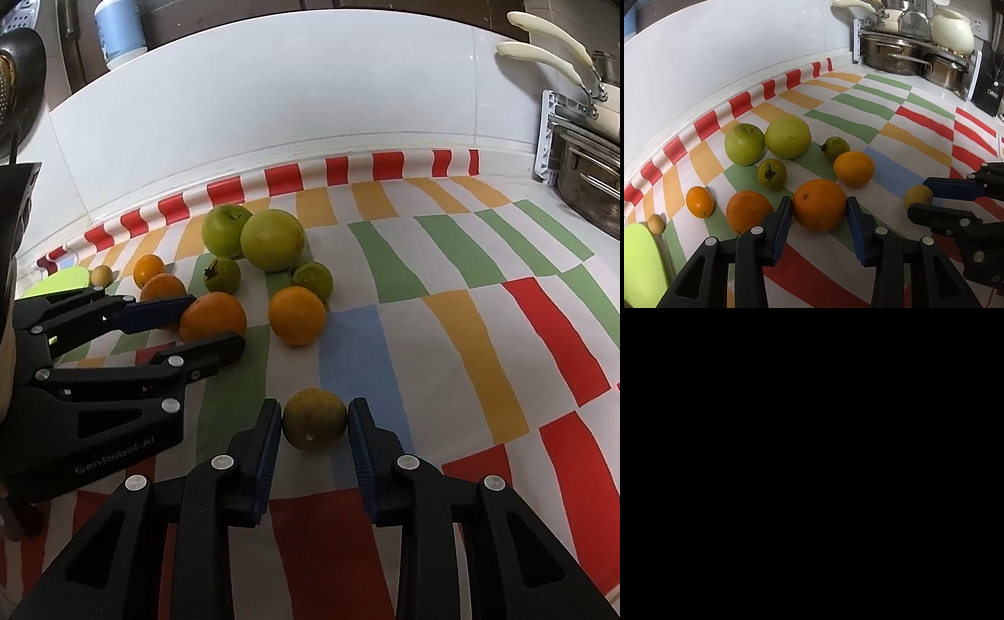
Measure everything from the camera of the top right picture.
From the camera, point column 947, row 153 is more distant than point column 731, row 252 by 11 cm.
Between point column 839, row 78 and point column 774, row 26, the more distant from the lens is point column 839, row 78.
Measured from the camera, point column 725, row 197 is 15 cm away.
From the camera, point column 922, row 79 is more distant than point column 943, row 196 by 29 cm.
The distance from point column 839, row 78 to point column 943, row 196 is 34 cm.
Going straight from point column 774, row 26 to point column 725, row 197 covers 34 cm.
